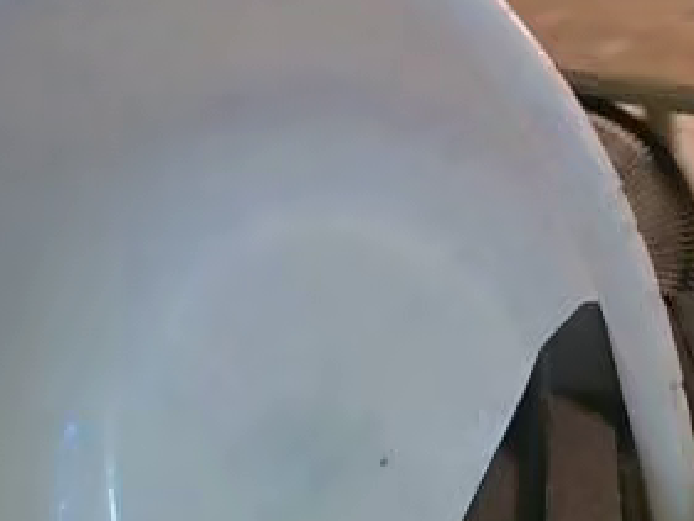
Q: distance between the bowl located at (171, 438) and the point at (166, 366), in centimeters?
Best guess: 1.0 centimeters.

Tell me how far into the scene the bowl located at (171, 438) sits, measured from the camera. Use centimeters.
Close to 15.1 centimeters.

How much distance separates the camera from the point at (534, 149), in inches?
Around 3.2 inches.

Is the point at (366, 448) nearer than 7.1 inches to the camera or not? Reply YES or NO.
YES

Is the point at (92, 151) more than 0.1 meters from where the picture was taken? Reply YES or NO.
YES

